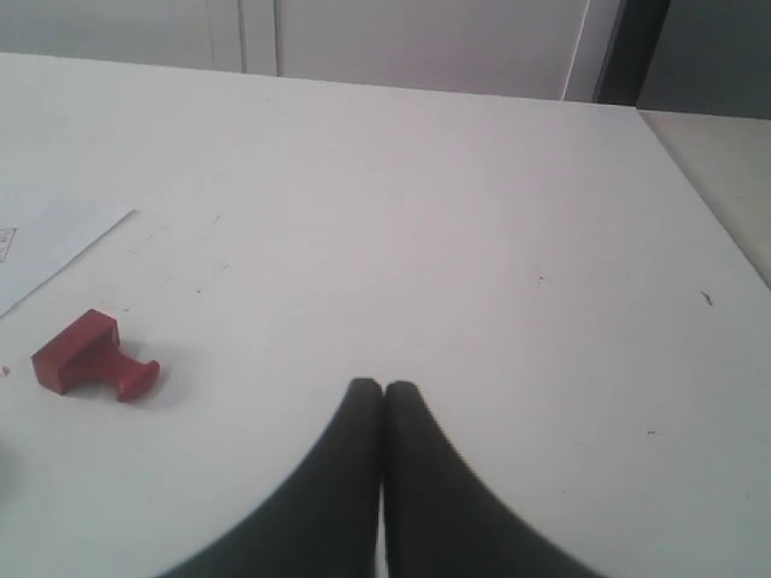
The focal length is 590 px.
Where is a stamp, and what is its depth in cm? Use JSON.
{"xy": [90, 358], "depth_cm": 32.5}
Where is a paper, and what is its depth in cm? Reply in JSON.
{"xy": [48, 248], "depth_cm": 42.6}
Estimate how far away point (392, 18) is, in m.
0.745
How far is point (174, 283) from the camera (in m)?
0.397
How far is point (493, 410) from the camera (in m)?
0.320
